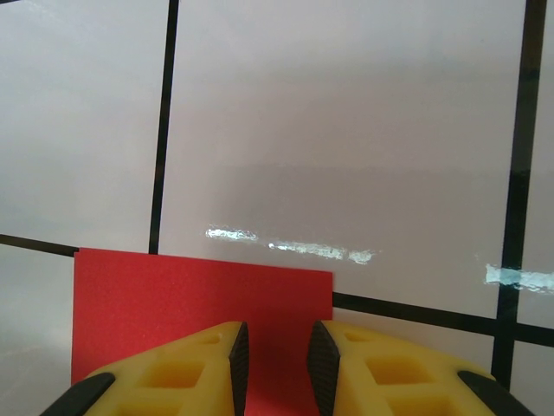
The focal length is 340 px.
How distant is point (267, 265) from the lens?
96mm

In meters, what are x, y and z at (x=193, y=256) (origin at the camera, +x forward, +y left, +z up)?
(0.105, 0.025, -0.014)

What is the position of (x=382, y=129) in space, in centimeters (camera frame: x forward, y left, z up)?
(8.5, -2.6, 2.1)

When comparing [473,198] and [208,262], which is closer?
[473,198]

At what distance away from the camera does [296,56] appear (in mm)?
94

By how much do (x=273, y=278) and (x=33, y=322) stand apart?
0.336ft

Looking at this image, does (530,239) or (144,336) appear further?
(144,336)

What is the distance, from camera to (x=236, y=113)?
0.100 metres

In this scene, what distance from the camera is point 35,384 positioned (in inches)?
5.10

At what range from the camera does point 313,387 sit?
90 mm

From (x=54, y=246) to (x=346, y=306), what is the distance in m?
0.109

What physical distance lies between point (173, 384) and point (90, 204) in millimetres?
76

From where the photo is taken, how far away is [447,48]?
0.080m

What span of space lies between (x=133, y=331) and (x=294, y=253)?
0.062 metres

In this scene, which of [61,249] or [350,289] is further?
[61,249]

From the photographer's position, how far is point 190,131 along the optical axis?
10.6cm

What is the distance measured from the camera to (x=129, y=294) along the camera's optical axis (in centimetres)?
11.3

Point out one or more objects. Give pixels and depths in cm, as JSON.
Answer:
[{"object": "red paper", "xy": [165, 291], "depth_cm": 10.8}]
